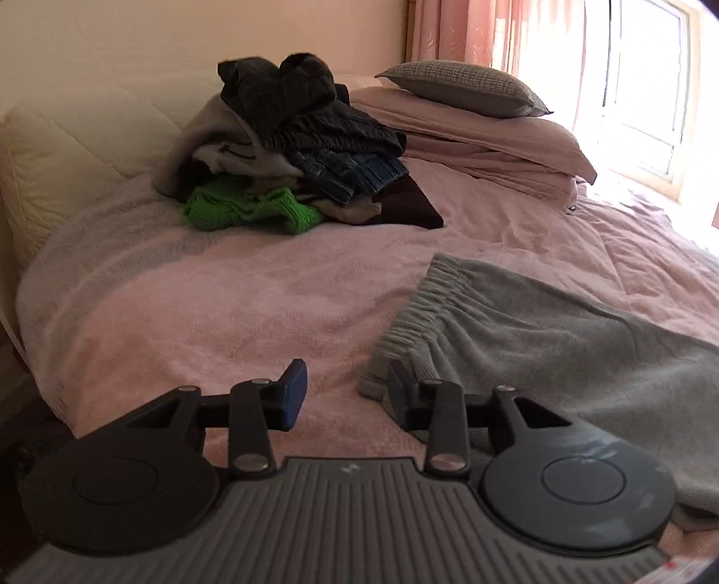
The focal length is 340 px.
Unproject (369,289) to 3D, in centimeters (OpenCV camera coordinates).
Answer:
(1.7, 0.3, 30.4)

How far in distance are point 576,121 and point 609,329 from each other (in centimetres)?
175.6

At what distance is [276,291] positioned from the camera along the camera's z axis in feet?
0.930

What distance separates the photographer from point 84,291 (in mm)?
255

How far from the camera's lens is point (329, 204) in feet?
1.325

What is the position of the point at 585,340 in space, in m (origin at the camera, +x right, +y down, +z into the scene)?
(0.189, 0.044, 0.219)

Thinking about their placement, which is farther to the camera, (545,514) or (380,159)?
(380,159)

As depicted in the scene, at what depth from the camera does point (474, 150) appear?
0.706m

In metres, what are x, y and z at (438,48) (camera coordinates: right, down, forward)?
(0.521, -1.398, 1.569)

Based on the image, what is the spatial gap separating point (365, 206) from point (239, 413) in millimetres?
374

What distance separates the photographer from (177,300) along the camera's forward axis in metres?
0.244

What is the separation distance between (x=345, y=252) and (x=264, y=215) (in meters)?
0.100

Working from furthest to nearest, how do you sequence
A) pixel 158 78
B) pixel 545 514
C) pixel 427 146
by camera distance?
pixel 427 146, pixel 158 78, pixel 545 514

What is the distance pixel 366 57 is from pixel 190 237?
1.573m

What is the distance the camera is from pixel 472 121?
2.338ft

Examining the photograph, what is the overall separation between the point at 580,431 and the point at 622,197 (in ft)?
3.839

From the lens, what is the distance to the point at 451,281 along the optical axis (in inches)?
10.04

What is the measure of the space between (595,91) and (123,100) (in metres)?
2.781

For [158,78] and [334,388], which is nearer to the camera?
[334,388]

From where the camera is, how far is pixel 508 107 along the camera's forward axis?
65.6 cm

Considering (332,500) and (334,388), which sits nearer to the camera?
(332,500)

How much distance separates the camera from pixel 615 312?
0.246 metres

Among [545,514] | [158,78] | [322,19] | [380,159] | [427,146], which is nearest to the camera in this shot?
[545,514]
